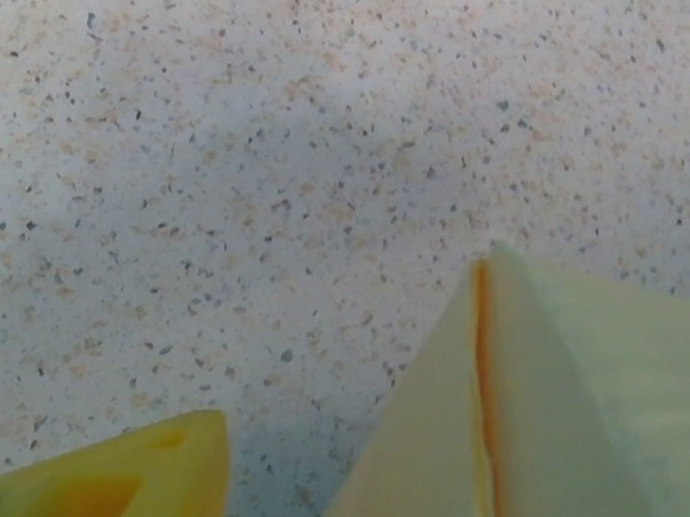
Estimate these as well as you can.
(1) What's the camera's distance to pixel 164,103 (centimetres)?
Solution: 17.3 centimetres
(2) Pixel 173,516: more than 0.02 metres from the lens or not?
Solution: Yep
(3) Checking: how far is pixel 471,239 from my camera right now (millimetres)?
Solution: 174 millimetres
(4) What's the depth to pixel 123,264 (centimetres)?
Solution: 15.4 centimetres
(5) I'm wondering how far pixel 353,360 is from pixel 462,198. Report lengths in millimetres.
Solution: 61 millimetres
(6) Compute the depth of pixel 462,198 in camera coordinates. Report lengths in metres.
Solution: 0.179 metres
